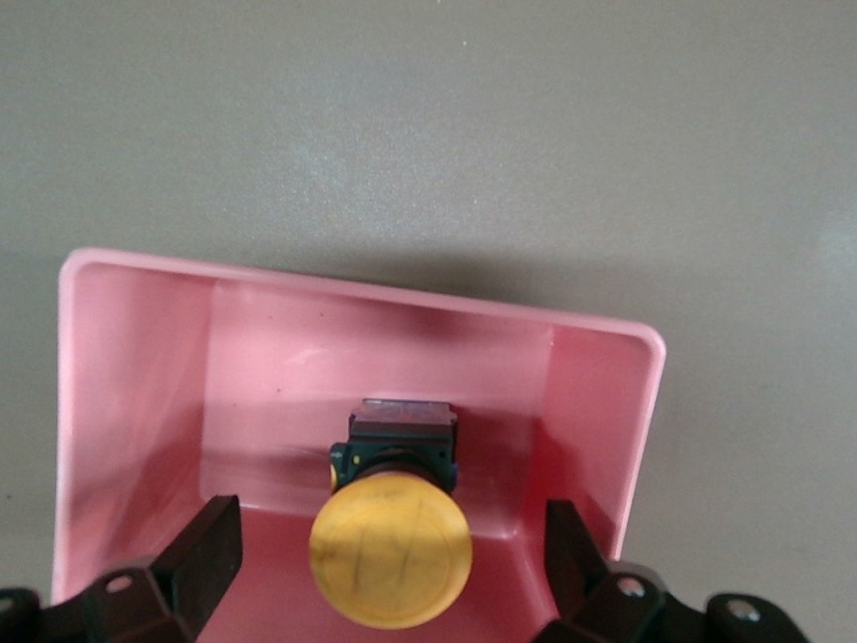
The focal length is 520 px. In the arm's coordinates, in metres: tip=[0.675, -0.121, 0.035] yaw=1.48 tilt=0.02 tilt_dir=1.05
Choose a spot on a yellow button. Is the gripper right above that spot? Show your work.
Yellow button: at (391, 545)
Going straight down, the gripper lands at: (397, 512)
Error right in the picture ≈ 0.001 m
Error up in the picture ≈ 0.015 m (measured in the arm's xy plane; from this camera angle, the point appears below the landing spot)
Picture right, in the arm's axes = (cos(yaw), sin(yaw)) = (cos(1.48), sin(1.48)) = (0.091, 0.996)
Picture up, in the arm's axes = (-sin(yaw), cos(yaw)) = (-0.996, 0.091)
Move = error right × picture right + error up × picture up = 0.001 × (0.091, 0.996) + 0.015 × (-0.996, 0.091) = (-0.015, 0.002) m
New position = tip + move = (0.675, -0.121) + (-0.015, 0.002) = (0.660, -0.119) m
Distance to move = √((-0.015)² + 0.002²) = 0.015 m
Lined up (within 0.02 m)? 0.015 < 0.02, so yes
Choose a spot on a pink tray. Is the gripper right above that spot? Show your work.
Pink tray: at (212, 378)
Going straight down, the gripper lands at: (397, 512)
Error right in the picture ≈ -0.070 m
Error up in the picture ≈ 0.037 m
Picture right, in the arm's axes = (cos(yaw), sin(yaw)) = (cos(1.48), sin(1.48)) = (0.091, 0.996)
Picture up, in the arm's axes = (-sin(yaw), cos(yaw)) = (-0.996, 0.091)
Move = error right × picture right + error up × picture up = -0.070 × (0.091, 0.996) + 0.037 × (-0.996, 0.091) = (-0.043, -0.066) m
New position = tip + move = (0.675, -0.121) + (-0.043, -0.066) = (0.632, -0.187) m
Distance to move = √((-0.043)² + (-0.066)²) = 0.079 m
Lined up (within 0.02 m)? 0.079 ≥ 0.02, so no
